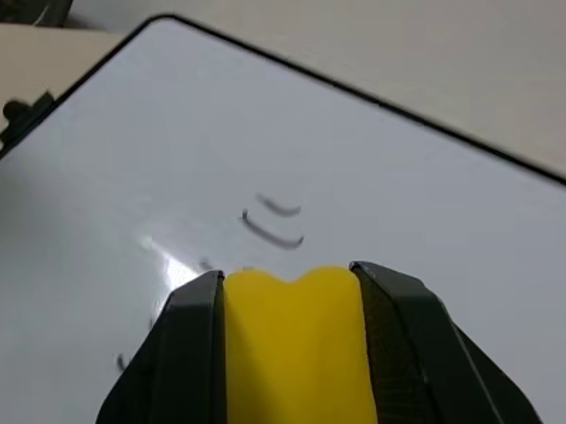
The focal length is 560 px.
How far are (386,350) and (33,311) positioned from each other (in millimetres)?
138

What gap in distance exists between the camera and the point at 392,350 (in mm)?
81

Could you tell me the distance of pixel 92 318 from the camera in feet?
0.581

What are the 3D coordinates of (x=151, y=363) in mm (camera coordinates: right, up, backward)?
(-17, -20, -71)

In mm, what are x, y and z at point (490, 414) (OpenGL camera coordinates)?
(24, -23, -65)

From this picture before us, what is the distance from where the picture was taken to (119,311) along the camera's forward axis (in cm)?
17.8

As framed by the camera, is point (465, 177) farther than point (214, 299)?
Yes

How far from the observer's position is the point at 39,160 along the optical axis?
0.224 m

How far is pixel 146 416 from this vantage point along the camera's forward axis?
2.47 inches

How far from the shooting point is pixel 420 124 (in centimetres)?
23.0

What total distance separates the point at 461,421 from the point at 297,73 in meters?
0.209

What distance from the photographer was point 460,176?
0.207 metres

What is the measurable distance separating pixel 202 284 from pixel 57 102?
0.615ft

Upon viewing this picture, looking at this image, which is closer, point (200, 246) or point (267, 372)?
point (267, 372)

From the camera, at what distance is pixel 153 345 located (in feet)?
0.246

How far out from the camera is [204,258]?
0.189m

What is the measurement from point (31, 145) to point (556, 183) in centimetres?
20.5

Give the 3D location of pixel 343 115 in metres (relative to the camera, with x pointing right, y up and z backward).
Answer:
(0.024, 0.038, -0.226)

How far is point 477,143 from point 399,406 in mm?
164

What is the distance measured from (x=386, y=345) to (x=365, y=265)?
0.022 meters
